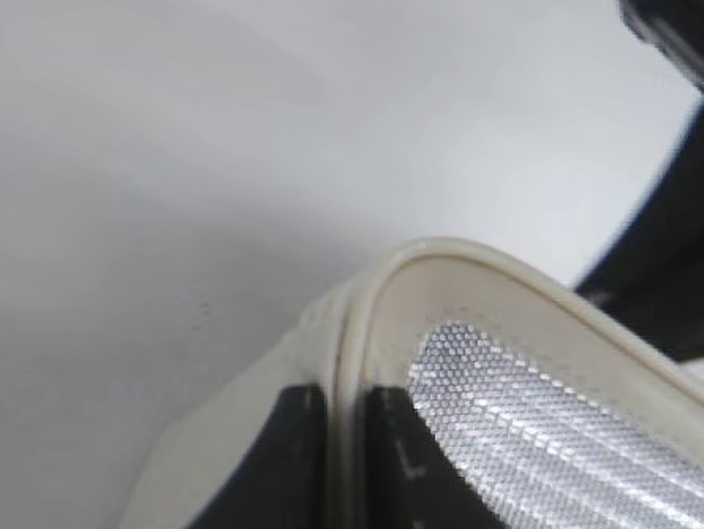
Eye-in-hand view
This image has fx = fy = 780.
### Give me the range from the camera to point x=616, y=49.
About 0.387 m.

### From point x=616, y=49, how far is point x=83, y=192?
About 0.267 m.

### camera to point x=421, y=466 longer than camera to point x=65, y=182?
No.

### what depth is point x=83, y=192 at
About 0.264 m.

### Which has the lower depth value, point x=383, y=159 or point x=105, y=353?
Point x=105, y=353.

